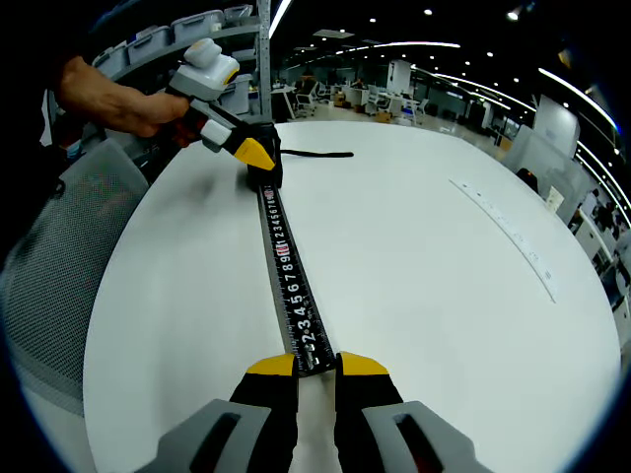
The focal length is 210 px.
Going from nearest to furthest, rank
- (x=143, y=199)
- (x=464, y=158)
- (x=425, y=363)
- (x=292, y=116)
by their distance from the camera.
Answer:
(x=425, y=363), (x=143, y=199), (x=464, y=158), (x=292, y=116)

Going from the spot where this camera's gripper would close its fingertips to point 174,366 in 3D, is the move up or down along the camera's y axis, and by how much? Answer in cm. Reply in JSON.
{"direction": "down", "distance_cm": 2.3}

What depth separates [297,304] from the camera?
13.8cm

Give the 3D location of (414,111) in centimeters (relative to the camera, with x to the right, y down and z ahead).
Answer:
(219.8, -323.6, 361.3)

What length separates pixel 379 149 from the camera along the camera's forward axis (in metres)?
0.405

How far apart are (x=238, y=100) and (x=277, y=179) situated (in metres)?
1.058

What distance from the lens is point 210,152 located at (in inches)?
16.05

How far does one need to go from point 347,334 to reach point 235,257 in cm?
12.1

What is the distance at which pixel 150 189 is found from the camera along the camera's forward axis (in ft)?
0.971

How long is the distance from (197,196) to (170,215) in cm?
5.1

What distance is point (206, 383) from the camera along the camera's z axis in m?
0.107

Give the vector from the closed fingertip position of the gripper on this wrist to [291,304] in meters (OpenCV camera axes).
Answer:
(-0.023, -0.027, 0.012)

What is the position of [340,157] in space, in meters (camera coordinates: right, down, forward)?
(0.040, -0.176, 0.355)

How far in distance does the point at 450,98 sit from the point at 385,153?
19.190ft

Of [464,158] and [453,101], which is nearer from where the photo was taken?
[464,158]

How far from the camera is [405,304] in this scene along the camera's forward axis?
157mm

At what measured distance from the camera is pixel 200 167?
0.344m

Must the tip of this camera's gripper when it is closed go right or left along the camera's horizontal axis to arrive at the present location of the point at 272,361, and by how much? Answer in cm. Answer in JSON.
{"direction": "left", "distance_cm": 2.6}

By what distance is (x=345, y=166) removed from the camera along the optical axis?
1.075ft

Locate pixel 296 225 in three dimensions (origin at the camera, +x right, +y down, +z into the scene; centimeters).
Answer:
(-2.4, -2.9, 21.8)

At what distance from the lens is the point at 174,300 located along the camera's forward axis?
0.149 m

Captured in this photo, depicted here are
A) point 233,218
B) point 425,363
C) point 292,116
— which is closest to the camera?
point 425,363

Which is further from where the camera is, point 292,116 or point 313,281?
point 292,116

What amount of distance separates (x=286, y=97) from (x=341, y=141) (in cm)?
365.0

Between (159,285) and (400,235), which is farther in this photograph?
(400,235)

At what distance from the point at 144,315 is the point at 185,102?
0.230 metres

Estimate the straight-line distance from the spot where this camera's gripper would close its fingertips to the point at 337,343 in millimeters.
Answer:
14
